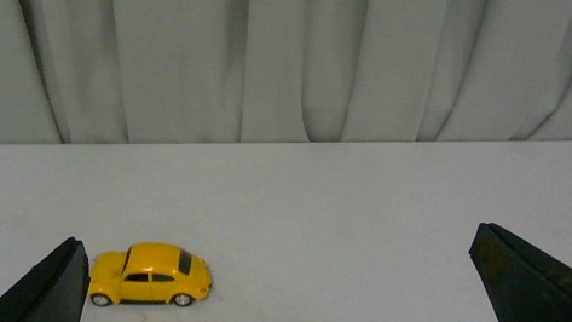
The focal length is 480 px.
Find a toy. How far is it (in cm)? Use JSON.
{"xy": [154, 271], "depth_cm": 36.9}
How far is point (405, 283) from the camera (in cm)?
42.0
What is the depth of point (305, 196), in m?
0.538
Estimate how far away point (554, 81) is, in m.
0.535
